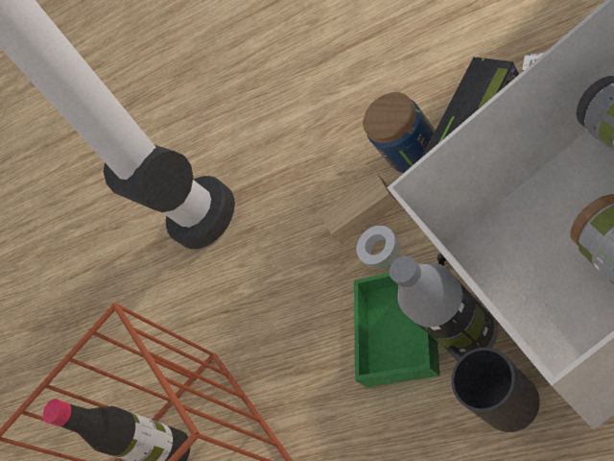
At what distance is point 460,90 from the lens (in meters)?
0.993

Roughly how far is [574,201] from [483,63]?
22.4 cm

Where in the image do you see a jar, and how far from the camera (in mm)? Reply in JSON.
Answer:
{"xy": [397, 130], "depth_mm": 986}

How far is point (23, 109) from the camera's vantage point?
174.8 centimetres

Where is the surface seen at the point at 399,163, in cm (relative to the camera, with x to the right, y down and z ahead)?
(13.1, -9.4, 104.2)

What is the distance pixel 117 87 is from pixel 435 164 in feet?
3.058

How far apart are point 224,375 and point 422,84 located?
527 millimetres

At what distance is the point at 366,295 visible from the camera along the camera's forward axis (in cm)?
100.6

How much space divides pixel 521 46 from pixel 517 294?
1.260 ft

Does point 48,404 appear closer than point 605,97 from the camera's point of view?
No

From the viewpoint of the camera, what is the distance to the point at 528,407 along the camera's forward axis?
0.801 meters

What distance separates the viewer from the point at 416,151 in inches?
40.19

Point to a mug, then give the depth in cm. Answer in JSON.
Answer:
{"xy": [490, 385], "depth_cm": 86.4}

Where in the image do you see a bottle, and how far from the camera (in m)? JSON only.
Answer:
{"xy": [118, 431], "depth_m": 0.947}

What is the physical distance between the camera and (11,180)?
1.637m

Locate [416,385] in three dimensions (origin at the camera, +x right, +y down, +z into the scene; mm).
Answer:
(136, 192, 917)

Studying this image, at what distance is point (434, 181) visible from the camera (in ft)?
2.890

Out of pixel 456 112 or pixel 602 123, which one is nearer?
pixel 602 123

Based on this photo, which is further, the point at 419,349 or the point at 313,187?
the point at 313,187

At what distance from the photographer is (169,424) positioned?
109.5cm

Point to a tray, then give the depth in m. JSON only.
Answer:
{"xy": [389, 337], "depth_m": 0.964}
